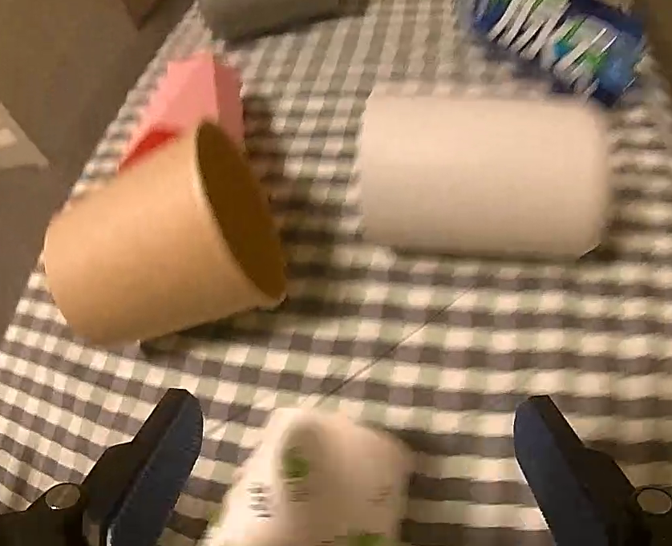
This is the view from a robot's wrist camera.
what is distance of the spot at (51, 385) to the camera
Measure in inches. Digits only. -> 9.2
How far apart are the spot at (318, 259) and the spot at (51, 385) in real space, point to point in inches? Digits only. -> 6.4
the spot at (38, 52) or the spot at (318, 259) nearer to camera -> spot at (318, 259)
